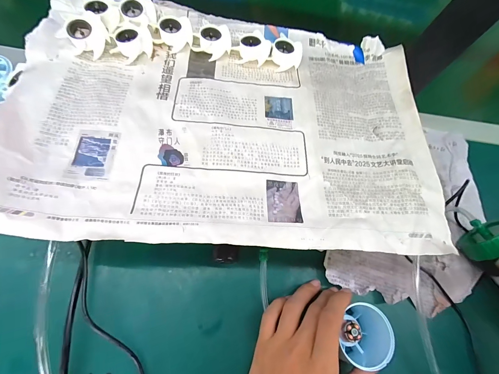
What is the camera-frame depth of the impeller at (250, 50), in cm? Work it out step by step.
Edge pixels: (233, 48), (271, 48)
Real size across the line of sight ≈ 4.3 cm
Size in the image = 271 − 233 = 38 px
Focal length ≈ 240 px
Depth = focal length × real size / size in the image = 240 × 4.3 / 38 = 27.2 cm
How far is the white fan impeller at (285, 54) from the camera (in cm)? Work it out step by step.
Edge pixels: (281, 33), (281, 71)
Real size across the line of sight ≈ 4.4 cm
Size in the image = 71 − 33 = 38 px
Depth = focal length × real size / size in the image = 240 × 4.4 / 38 = 27.8 cm
